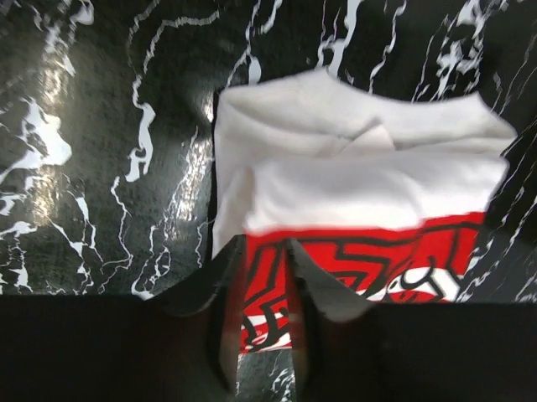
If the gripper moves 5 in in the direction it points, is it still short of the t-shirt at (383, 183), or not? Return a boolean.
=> False
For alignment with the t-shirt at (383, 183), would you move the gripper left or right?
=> Right
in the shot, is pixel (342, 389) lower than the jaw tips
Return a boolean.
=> True
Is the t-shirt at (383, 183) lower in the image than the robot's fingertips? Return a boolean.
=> False
